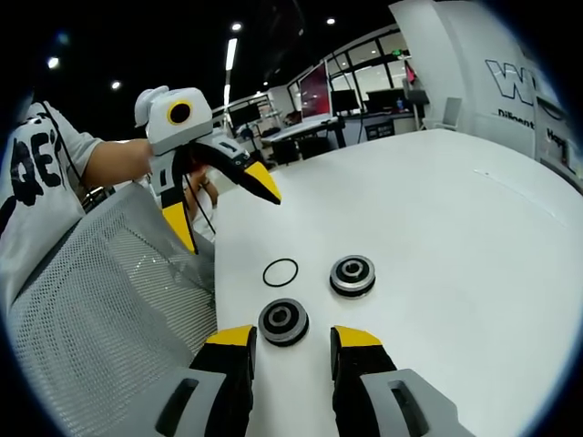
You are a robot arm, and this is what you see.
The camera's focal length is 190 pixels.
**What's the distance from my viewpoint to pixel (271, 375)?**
12.2 centimeters

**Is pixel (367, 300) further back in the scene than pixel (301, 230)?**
no

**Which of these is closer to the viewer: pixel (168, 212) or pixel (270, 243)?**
pixel (168, 212)

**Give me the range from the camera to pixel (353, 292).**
15.6 centimeters

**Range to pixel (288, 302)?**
15.9 centimeters

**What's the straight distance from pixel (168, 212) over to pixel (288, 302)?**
13.0 centimeters

